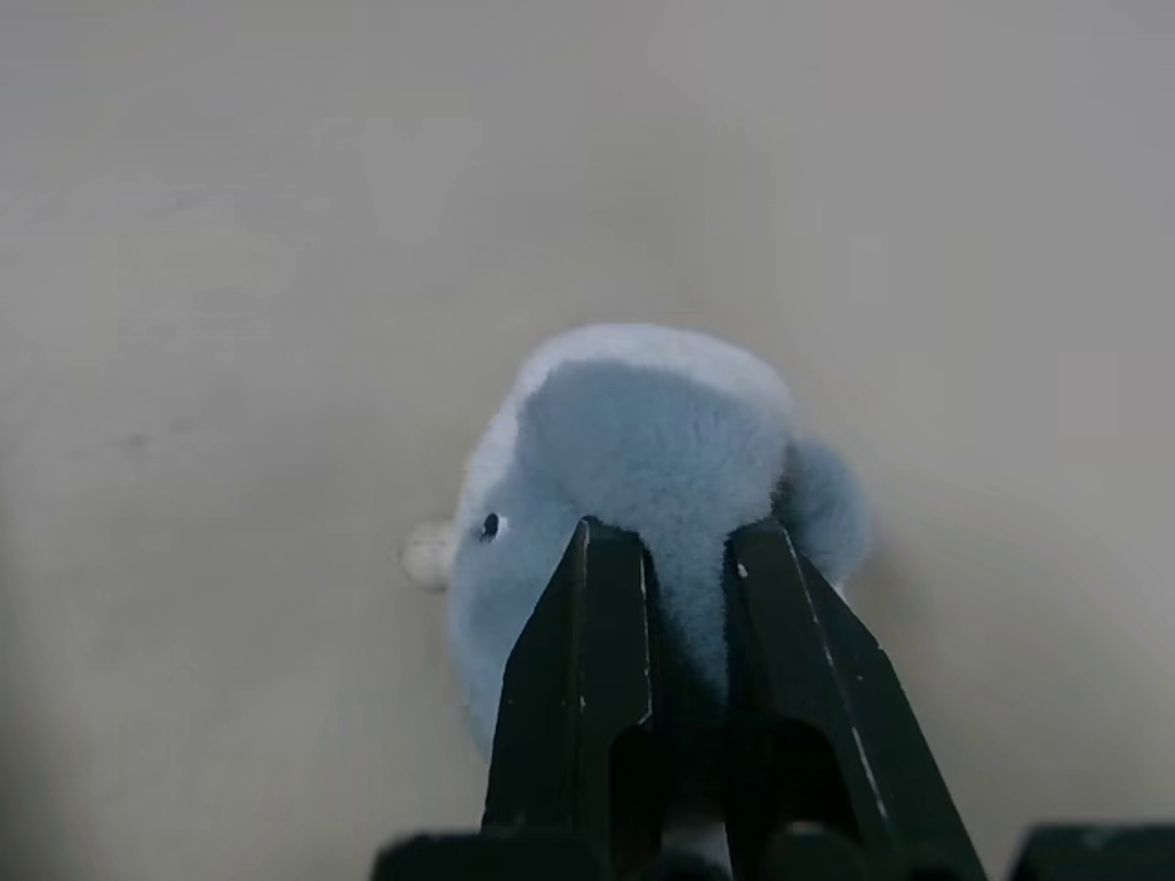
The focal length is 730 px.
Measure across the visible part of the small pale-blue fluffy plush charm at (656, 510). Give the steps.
Actual size ≈ 5.7 cm
Edge pixels: (452, 562), (843, 463)
Apparent size = √((843 - 452)² + (562 - 463)²) = 403 px
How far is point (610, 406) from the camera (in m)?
0.089
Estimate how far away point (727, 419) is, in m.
0.087
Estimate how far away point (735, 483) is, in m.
0.084
